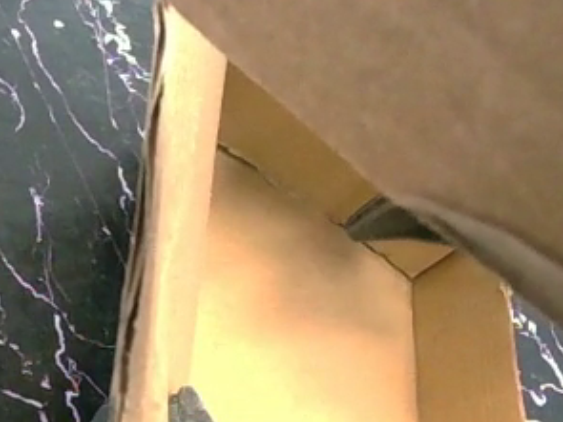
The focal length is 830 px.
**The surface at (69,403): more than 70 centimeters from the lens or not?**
no

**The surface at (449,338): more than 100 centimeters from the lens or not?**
no

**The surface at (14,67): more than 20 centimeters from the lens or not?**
yes

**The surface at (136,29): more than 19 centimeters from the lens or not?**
yes

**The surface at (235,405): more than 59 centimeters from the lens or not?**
no

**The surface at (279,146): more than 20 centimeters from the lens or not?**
yes

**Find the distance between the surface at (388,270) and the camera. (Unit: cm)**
44.6 centimeters.

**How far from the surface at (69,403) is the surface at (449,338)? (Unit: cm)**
Roughly 19.1 centimeters.

